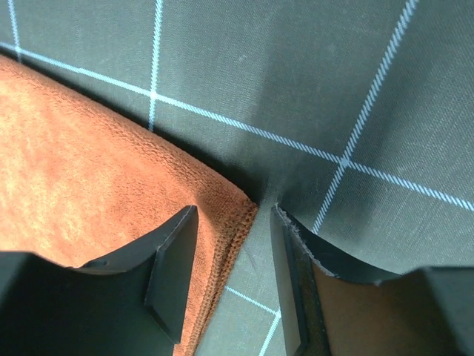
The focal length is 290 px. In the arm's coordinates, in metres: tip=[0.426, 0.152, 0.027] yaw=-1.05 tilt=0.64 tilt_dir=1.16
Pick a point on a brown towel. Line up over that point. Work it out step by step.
Brown towel: pixel (91, 181)
Spot straight below the gripper: (232, 212)
Error right in the picture ≈ -0.098 m
Error up in the picture ≈ 0.001 m
Picture right, in the arm's axes = (cos(yaw), sin(yaw)) = (cos(-1.05), sin(-1.05)) = (0.498, -0.867)
Picture up, in the arm's axes = (-sin(yaw), cos(yaw)) = (0.867, 0.498)
Move = error right × picture right + error up × picture up = -0.098 × (0.498, -0.867) + 0.001 × (0.867, 0.498) = (-0.048, 0.085) m
Target = tip + move = (0.426, 0.152) + (-0.048, 0.085) = (0.378, 0.237) m
Distance to move = √((-0.048)² + 0.085²) = 0.098 m
Lined up to begin with (within 0.02 m)? 0.098 ≥ 0.02, so no
